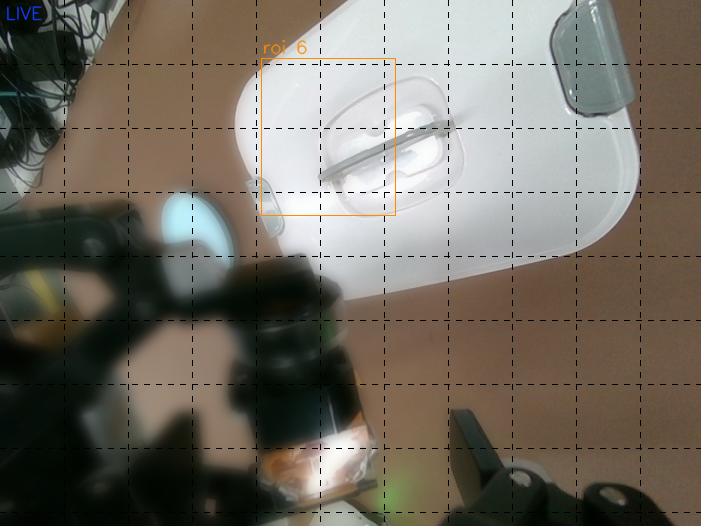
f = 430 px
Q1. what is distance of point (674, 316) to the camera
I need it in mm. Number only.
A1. 418

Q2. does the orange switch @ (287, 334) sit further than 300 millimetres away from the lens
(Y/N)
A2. N

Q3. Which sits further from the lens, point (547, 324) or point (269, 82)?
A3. point (547, 324)

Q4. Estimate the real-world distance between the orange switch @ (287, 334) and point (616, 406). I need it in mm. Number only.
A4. 466

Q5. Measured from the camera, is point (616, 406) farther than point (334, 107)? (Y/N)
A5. Y

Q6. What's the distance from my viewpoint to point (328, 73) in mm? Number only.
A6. 366

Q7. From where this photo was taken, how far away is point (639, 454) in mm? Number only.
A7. 485

